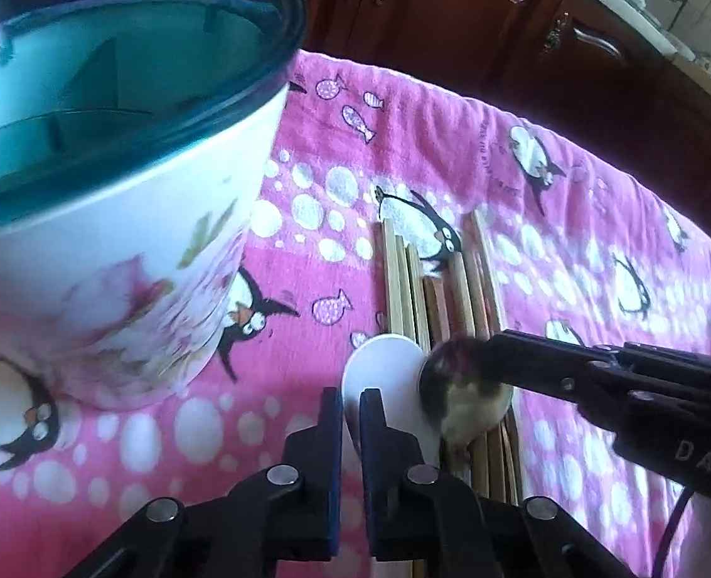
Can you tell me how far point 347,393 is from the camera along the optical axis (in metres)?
0.125

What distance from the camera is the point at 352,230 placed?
0.672 ft

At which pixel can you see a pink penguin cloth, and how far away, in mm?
[573, 251], 249 mm

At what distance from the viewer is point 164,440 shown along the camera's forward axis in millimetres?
121

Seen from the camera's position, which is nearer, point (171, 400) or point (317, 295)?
point (171, 400)

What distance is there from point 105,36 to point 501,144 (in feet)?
0.767

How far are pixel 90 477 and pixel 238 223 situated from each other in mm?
107

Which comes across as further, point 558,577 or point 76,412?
point 76,412

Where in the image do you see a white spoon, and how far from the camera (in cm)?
(384, 367), 13.7 cm

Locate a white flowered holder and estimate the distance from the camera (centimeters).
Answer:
(102, 289), 5.8 centimeters

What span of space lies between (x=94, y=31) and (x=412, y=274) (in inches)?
7.15

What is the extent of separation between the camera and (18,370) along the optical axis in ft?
0.367

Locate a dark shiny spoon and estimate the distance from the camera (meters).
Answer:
(469, 411), 0.136 meters

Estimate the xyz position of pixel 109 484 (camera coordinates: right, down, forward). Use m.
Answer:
(-0.087, 0.068, 0.104)

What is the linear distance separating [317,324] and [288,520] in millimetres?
103

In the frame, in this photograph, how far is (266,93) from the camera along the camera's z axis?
0.062 meters

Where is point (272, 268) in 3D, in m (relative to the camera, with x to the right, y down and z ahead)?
(-0.039, -0.010, 0.178)

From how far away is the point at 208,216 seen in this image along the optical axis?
68 millimetres

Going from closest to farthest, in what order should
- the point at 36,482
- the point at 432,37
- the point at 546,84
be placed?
the point at 36,482, the point at 432,37, the point at 546,84

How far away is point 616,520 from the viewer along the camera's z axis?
14.3cm

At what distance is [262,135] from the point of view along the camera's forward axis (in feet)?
0.231
